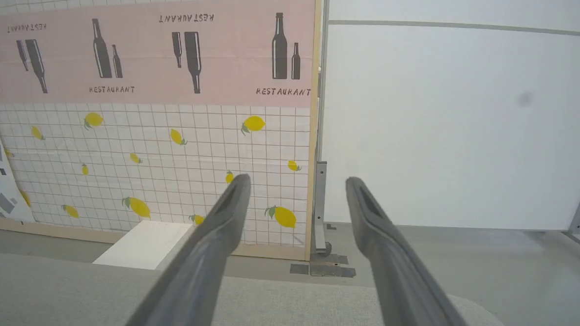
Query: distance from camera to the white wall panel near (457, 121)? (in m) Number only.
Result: 0.913
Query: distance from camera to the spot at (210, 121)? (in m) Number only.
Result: 0.829
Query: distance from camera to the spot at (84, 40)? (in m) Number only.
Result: 0.771
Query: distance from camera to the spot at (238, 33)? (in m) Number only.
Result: 0.728
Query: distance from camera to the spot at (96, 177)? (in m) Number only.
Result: 0.956
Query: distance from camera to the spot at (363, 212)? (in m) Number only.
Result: 0.090
